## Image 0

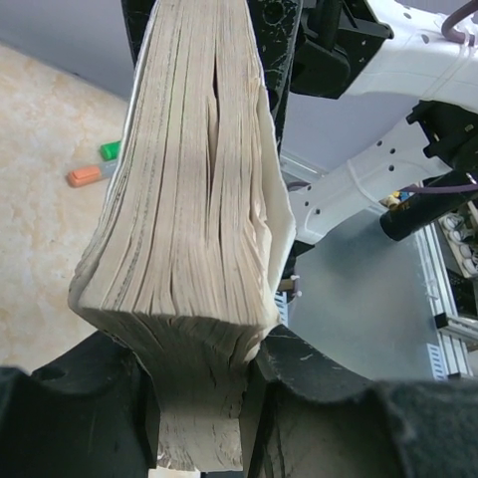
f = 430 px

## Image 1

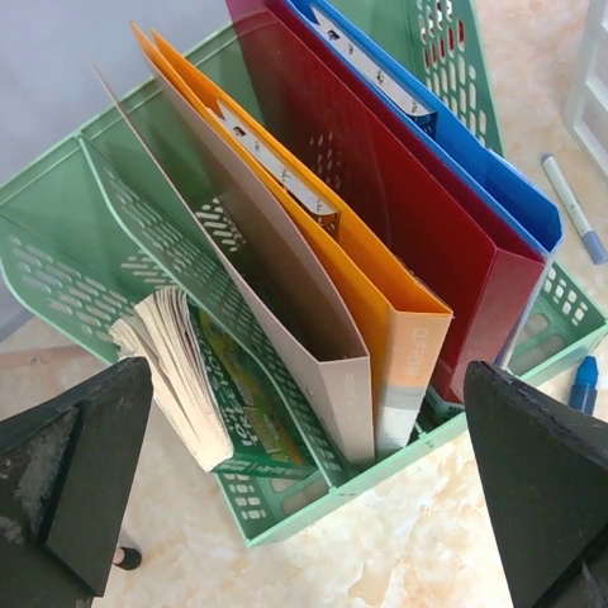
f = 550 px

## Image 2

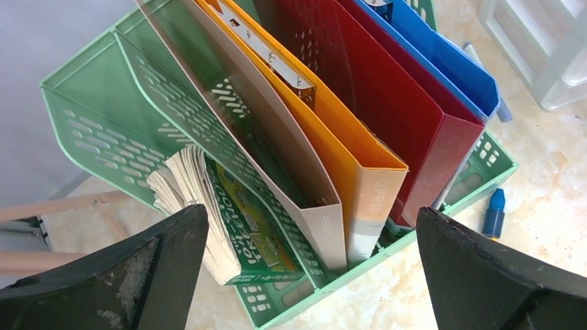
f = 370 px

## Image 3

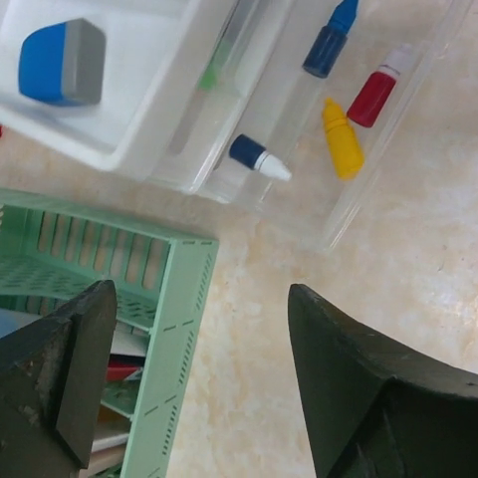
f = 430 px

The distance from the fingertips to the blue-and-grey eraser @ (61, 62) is 16.8 centimeters.
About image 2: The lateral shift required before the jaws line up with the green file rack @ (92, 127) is 20.5 centimeters to the left.
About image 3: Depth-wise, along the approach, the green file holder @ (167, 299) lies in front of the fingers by 11.9 centimeters.
